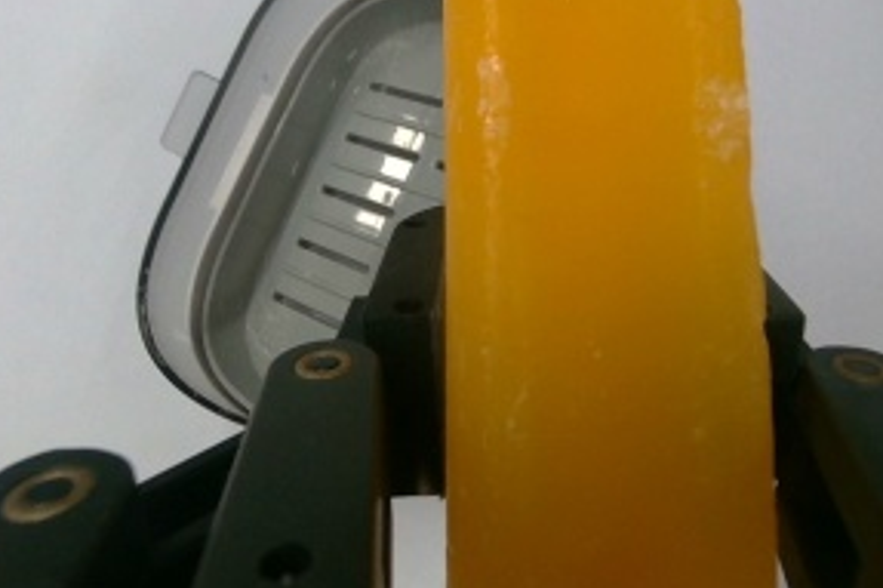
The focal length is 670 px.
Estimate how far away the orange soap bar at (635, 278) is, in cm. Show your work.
Physical span ~ 3.5 cm
Endpoints: (446, 283), (760, 276)
Apparent span = sqrt((760 - 446)**2 + (283 - 276)**2) = 314 px
Depth = focal length * physical span / apparent span = 670 * 3.5 / 314 = 7.5 cm
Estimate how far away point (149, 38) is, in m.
0.234
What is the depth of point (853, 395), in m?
0.071
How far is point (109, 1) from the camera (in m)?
0.238
